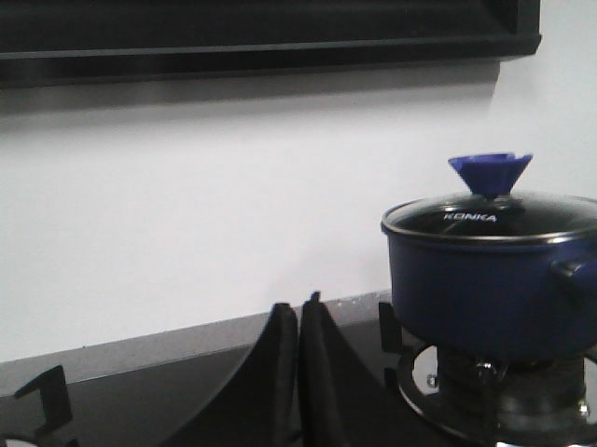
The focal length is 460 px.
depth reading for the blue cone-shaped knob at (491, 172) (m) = 0.336
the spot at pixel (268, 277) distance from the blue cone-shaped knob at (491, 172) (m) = 0.341
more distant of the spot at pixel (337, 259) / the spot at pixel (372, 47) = spot at pixel (337, 259)
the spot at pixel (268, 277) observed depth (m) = 0.599
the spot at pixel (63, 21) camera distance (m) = 0.465
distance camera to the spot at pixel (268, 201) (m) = 0.586
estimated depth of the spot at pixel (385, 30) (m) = 0.554
